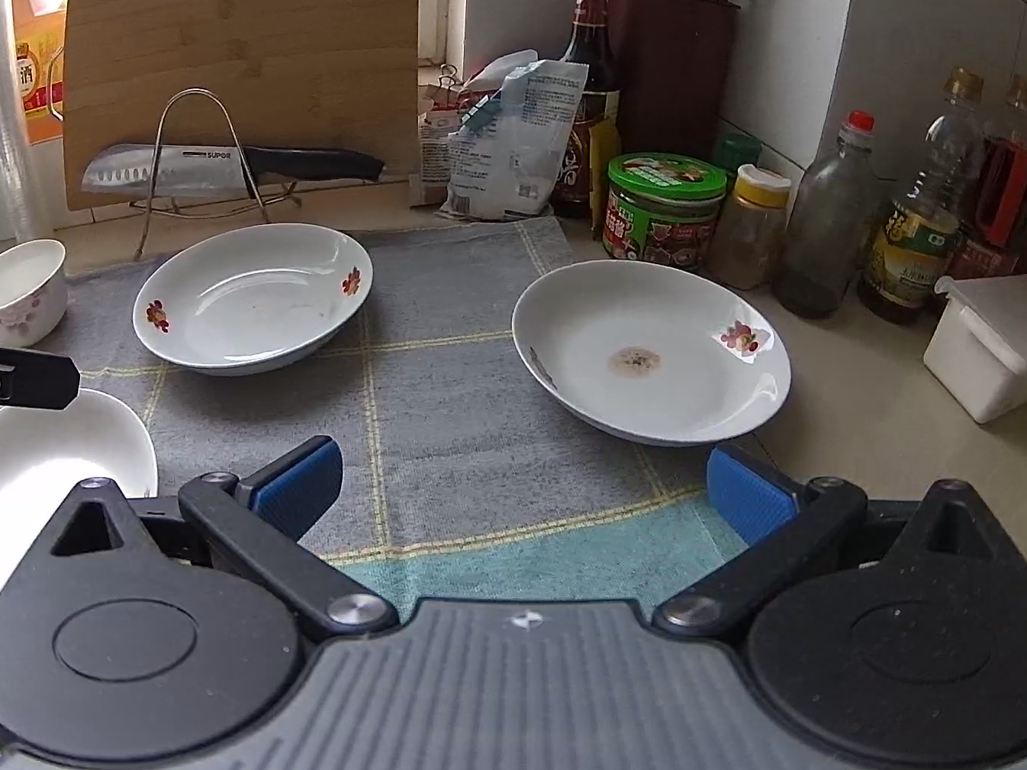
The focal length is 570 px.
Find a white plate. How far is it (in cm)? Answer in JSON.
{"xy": [658, 356], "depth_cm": 38.3}
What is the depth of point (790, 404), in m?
0.361
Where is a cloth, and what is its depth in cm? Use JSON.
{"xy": [476, 488], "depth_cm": 29.2}
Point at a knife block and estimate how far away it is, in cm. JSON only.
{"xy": [671, 43], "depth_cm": 48.4}
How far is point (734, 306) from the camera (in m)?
0.402
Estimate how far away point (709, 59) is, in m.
0.496
